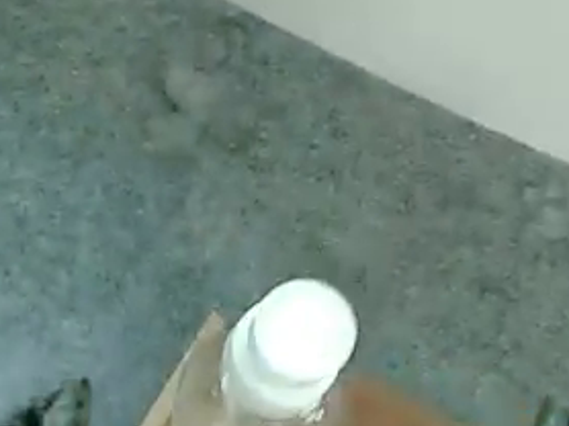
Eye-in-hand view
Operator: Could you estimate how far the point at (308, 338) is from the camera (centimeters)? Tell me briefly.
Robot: 16.2 centimeters, roughly.
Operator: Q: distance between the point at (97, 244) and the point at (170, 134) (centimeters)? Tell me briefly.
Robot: I'd say 5.8 centimeters.
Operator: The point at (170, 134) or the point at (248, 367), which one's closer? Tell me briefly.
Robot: It's the point at (248, 367).
